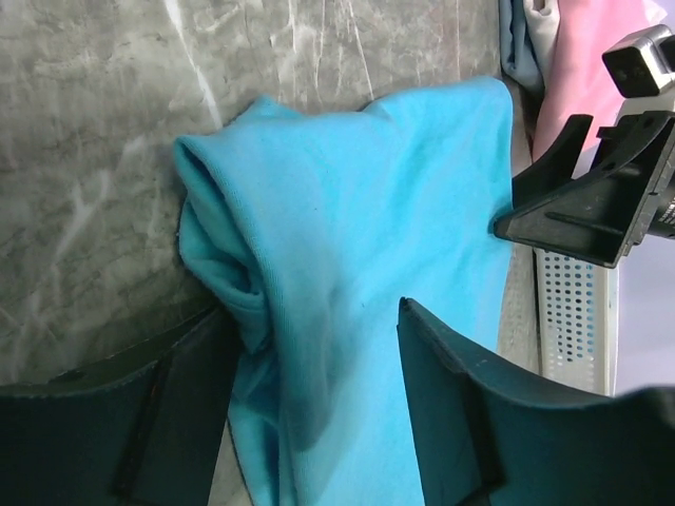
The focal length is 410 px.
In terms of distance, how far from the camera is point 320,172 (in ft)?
0.51

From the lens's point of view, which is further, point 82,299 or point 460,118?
point 460,118

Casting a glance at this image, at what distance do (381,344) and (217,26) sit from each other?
14.8 cm

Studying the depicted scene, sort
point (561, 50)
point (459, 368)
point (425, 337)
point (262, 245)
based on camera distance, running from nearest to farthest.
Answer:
point (459, 368)
point (425, 337)
point (262, 245)
point (561, 50)

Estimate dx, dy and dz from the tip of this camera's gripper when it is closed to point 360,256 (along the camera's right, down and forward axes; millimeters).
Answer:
(17, -17, 36)

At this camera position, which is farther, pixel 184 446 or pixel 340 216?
pixel 340 216

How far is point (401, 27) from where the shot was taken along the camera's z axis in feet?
0.82

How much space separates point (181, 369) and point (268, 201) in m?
0.06

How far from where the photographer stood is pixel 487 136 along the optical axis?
0.27m

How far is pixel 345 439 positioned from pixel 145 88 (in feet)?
0.49

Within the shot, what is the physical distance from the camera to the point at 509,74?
0.42m

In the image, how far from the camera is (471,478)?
70 millimetres

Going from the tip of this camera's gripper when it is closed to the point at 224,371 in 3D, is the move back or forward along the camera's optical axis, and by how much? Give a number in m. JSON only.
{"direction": "back", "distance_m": 0.027}

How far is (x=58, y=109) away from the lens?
0.347 feet

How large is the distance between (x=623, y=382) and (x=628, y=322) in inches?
4.88

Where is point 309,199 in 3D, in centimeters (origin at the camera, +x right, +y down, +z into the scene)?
(-1.0, -2.0, 15.0)

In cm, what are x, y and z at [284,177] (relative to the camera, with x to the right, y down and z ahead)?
(-1.7, -2.6, 13.8)

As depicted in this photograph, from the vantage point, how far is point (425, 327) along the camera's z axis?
0.11m

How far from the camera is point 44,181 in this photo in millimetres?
104

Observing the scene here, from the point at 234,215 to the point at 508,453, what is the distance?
0.09m

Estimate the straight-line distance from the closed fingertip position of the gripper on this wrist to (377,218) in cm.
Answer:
6.3

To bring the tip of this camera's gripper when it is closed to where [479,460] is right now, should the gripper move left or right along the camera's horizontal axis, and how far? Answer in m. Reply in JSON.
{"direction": "right", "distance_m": 0.028}

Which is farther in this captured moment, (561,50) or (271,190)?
(561,50)

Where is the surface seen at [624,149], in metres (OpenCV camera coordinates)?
(0.183, -0.067, 0.258)

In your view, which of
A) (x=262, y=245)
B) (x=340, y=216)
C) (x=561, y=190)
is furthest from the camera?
(x=561, y=190)

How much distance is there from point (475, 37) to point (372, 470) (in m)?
0.35

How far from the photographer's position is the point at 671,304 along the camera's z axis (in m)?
0.66
